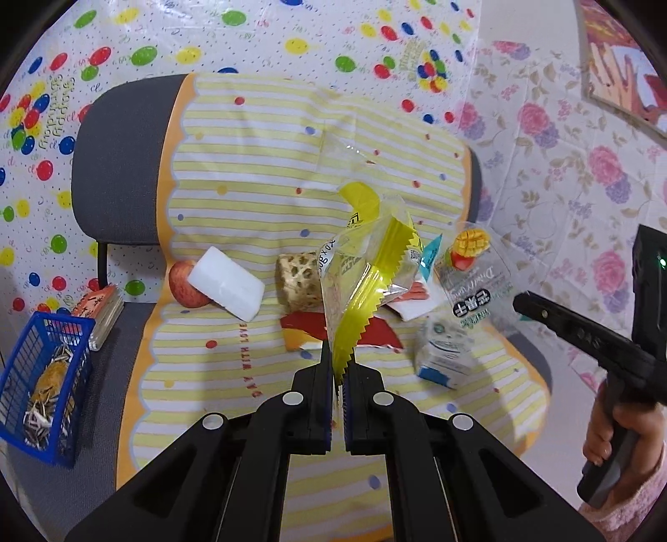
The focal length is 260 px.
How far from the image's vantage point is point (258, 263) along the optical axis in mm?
389

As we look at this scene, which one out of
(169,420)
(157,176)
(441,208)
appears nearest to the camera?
(169,420)

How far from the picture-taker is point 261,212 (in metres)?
0.348

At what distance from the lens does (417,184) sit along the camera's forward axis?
440 mm

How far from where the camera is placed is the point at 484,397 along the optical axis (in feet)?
0.929

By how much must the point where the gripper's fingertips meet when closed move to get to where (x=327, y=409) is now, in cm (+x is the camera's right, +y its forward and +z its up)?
(-0.2, -5.5, -0.5)

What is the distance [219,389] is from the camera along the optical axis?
22.8 centimetres

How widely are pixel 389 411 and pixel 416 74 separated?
780mm

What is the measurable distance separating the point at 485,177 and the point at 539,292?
383mm

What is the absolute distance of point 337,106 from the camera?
1.129ft

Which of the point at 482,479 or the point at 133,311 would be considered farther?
the point at 133,311

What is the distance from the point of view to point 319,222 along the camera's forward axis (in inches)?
15.54

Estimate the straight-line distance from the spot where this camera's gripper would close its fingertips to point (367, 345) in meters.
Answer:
0.208

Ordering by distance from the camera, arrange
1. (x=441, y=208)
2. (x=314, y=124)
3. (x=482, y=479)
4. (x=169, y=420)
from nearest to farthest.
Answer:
(x=482, y=479) < (x=169, y=420) < (x=314, y=124) < (x=441, y=208)

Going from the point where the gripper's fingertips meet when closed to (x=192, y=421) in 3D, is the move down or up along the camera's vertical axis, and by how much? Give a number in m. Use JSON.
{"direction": "down", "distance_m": 0.093}

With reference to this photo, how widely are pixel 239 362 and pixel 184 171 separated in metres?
0.265

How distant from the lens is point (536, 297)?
6.82 inches

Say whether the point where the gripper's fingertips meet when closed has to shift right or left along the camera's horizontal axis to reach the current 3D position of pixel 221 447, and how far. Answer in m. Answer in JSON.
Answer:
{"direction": "left", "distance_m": 0.031}

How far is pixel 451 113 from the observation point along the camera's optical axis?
0.636 m

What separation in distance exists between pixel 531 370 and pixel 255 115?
1.980 ft

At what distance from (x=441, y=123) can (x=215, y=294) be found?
788mm

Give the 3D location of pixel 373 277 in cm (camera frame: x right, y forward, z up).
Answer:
(1.3, 8.6, 0.2)

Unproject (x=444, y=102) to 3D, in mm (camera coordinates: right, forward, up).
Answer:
(336, 599, 564)

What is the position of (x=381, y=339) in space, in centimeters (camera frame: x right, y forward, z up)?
(6.2, 34.5, -7.6)

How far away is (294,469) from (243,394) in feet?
0.305

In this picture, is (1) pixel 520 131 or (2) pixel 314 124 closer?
(2) pixel 314 124

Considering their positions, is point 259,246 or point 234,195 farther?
point 259,246
